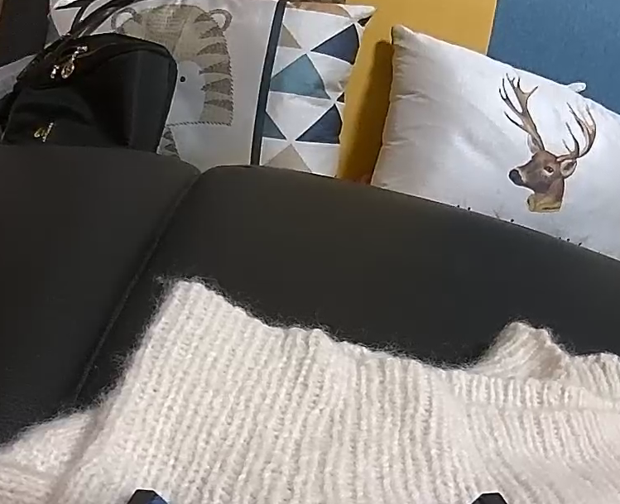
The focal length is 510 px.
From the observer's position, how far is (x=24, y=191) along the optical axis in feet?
0.947

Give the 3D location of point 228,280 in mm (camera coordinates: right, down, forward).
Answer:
(-38, 13, 237)

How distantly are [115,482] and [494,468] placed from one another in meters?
0.101

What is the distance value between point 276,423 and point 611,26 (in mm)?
1013

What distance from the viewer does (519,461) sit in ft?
0.429

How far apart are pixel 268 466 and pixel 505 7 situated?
35.23 inches

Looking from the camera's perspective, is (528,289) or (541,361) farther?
(528,289)

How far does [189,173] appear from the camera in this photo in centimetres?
34.0

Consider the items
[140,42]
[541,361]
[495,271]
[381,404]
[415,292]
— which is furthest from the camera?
[140,42]

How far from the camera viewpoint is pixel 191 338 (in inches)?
5.67

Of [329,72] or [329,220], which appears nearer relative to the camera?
[329,220]

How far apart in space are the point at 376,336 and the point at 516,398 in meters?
0.074

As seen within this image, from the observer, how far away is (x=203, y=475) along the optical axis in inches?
4.36

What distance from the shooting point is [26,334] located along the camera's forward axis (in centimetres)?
18.2

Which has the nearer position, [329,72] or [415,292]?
[415,292]

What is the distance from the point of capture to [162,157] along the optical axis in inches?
14.06

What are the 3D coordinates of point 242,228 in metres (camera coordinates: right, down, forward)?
(-0.037, -0.013, 0.282)

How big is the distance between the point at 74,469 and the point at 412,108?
2.348 ft

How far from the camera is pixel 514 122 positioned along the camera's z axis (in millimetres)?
714

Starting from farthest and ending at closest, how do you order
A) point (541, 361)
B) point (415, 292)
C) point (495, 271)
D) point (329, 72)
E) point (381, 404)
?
point (329, 72) → point (495, 271) → point (415, 292) → point (541, 361) → point (381, 404)

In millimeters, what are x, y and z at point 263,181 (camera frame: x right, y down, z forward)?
(-31, -48, 343)

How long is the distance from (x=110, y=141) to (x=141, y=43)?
5.49 inches

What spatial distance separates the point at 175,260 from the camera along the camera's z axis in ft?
0.802
